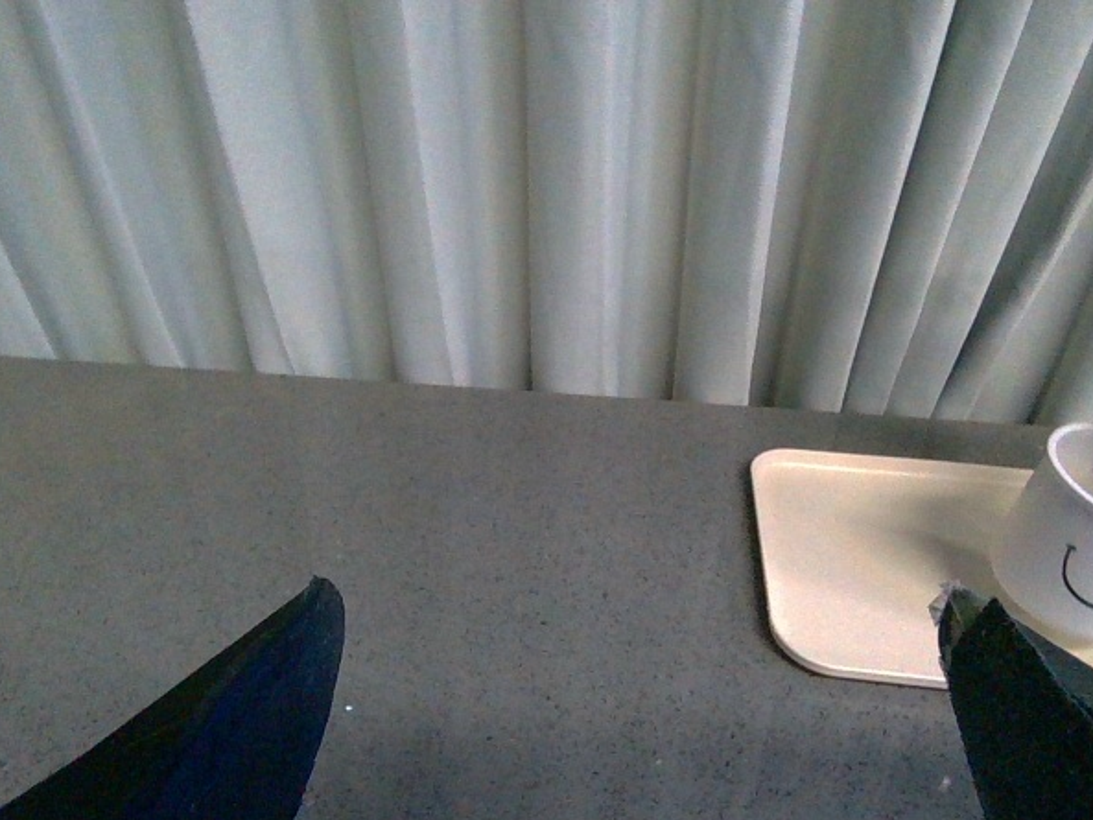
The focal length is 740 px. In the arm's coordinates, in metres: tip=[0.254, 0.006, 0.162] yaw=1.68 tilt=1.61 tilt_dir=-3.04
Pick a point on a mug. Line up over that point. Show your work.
Mug: at (1075, 553)
Where the gripper would land: below the image
Error right in the image ≈ 0.244 m
Error up in the image ≈ 0.211 m
Image right, in the arm's axes = (cos(yaw), sin(yaw)) = (cos(1.68), sin(1.68)) = (-0.109, 0.994)
Image up, in the arm's axes = (-sin(yaw), cos(yaw)) = (-0.994, -0.109)
Move = error right × image right + error up × image up = 0.244 × (-0.109, 0.994) + 0.211 × (-0.994, -0.109) = (-0.236, 0.220) m
Goal = tip + move = (0.254, 0.006) + (-0.236, 0.220) = (0.018, 0.226) m
Distance to move = √((-0.236)² + 0.220²) = 0.323 m
Lined up before moving (within 0.02 m)? 0.323 ≥ 0.02, so no
